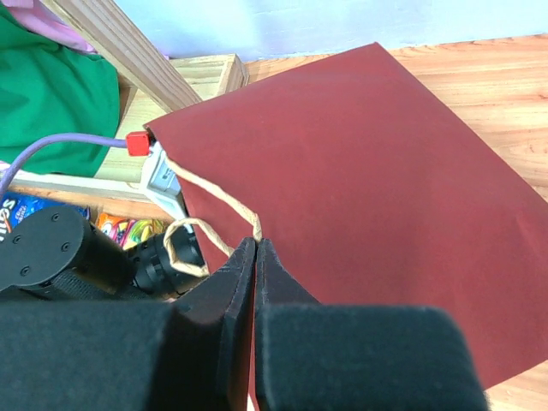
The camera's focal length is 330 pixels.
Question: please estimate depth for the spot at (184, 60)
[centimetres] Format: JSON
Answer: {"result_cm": 53.9}

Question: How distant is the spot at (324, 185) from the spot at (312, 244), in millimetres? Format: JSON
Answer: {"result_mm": 43}

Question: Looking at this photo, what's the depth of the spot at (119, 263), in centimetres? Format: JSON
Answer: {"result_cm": 24.4}

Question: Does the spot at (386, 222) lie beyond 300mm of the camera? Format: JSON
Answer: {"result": false}

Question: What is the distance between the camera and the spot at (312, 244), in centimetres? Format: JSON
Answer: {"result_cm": 20.3}

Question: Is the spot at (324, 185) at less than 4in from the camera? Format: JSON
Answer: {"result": false}

